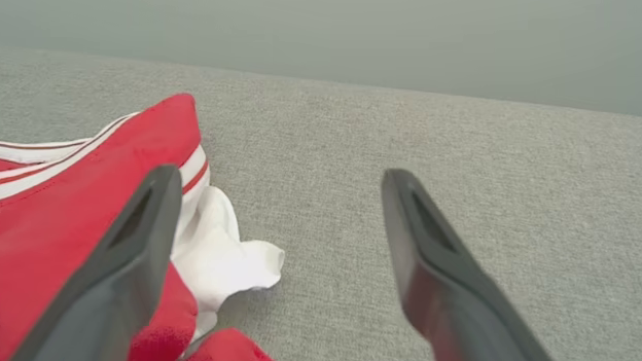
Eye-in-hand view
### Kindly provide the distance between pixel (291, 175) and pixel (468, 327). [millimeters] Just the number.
230

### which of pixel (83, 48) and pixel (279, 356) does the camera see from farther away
pixel (83, 48)

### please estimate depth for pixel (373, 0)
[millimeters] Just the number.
591

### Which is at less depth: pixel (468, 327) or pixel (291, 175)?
pixel (468, 327)

